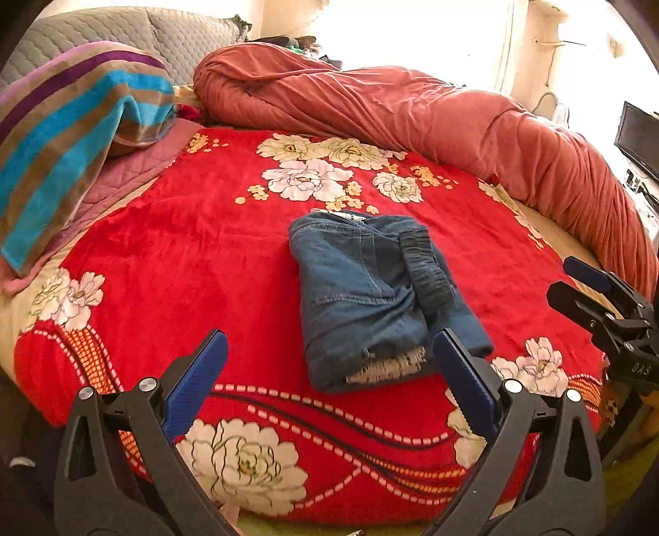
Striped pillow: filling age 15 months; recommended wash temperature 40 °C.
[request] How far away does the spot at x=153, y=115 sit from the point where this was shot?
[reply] About 39.9cm from the camera.
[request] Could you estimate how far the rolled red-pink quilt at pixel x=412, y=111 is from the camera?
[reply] The camera is 56.6cm from the rolled red-pink quilt at pixel x=412, y=111.
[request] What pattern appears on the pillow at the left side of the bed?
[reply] Multicoloured stripes
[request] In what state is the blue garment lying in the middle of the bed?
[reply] Folded
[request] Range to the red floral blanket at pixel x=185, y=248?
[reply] Roughly 28.3cm from the viewpoint.
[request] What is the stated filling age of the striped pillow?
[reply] 15 months
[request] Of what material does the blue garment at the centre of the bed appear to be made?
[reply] Denim
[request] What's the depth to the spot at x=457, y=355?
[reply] 8.6cm, roughly.
